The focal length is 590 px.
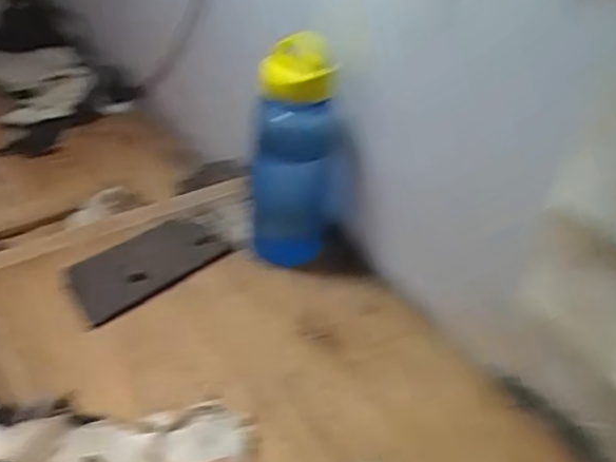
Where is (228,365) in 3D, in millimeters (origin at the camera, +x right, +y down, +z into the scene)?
(-69, 116, 506)

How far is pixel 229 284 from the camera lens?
593 millimetres

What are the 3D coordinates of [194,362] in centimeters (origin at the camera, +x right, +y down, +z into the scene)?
(-9.8, 11.4, 50.9)

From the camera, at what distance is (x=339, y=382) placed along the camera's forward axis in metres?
0.515

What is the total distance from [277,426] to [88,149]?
23.17 inches

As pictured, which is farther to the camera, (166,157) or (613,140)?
(166,157)

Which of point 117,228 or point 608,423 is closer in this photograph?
point 608,423

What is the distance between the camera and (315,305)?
577mm

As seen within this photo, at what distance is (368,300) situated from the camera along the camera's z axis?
0.595m

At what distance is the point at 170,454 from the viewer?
435 millimetres

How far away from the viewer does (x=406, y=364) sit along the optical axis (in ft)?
1.783

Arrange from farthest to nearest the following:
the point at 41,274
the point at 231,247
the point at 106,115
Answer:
the point at 106,115 > the point at 231,247 > the point at 41,274

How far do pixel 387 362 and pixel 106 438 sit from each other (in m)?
0.249

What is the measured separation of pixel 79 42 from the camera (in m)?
1.157

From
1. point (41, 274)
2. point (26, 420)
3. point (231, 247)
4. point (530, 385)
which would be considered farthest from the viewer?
point (231, 247)

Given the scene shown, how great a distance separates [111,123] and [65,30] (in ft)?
1.143

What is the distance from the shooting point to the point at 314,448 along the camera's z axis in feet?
1.520

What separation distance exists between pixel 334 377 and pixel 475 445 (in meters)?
0.128

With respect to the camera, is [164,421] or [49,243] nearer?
[164,421]

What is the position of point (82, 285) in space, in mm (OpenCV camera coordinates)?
(-216, 52, 563)

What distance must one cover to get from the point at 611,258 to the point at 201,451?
0.320 m

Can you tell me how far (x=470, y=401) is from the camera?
1.682 feet

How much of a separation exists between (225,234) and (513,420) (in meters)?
0.339
